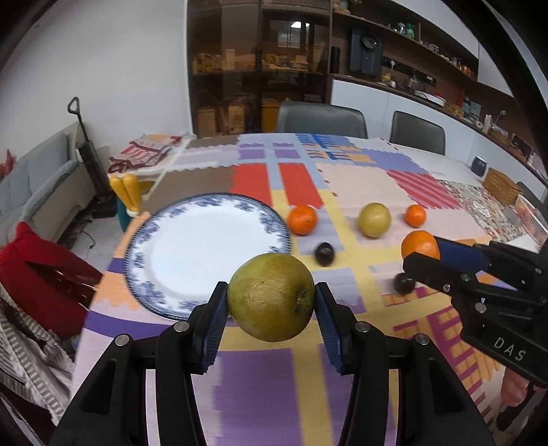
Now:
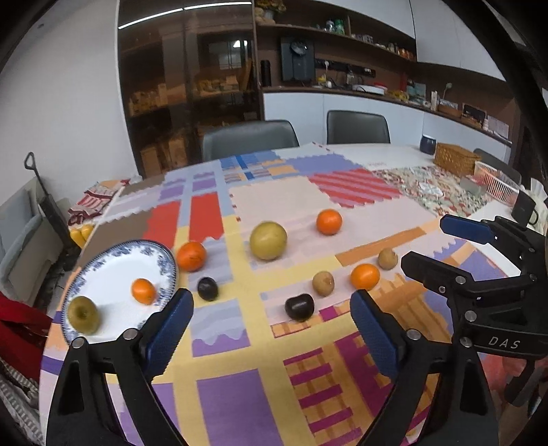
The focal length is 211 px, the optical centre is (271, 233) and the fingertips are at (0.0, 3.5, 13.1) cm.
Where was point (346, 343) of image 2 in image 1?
[433, 319]
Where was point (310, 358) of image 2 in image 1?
[410, 327]
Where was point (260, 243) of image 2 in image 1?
[372, 220]
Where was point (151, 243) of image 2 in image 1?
[247, 199]
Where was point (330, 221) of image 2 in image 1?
[417, 216]
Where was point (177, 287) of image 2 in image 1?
[293, 248]
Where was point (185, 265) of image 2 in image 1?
[299, 227]
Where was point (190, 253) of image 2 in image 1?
[306, 216]
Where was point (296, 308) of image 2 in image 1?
[405, 282]
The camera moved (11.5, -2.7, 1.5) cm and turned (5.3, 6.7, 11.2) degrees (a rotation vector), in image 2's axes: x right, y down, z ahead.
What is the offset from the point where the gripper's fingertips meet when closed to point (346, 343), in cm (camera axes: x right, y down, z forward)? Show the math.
Same point in image 1: (433, 319)
Lens distortion: too large to triangulate
Estimated depth: about 17.8 cm
Right of the camera: about 7.4 cm
Down from the camera: about 10.9 cm
From the fingertips = (right, down, depth) - fingertips = (7.4, 10.9, 17.8) - (0.0, 3.5, 13.1) = (7.4, 7.4, 4.7) cm
Is that point where the fingertips would close? no
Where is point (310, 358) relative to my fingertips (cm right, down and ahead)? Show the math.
Same point in image 1: (410, 327)
Lens distortion: too large to triangulate
Estimated depth: about 17.1 cm
Right of the camera: about 3.7 cm
Down from the camera: about 11.8 cm
From the fingertips = (right, down, depth) - fingertips = (3.7, 11.8, 17.1) - (0.0, 3.5, 13.1) = (3.7, 8.3, 4.0) cm
Is that point where the fingertips would close? no
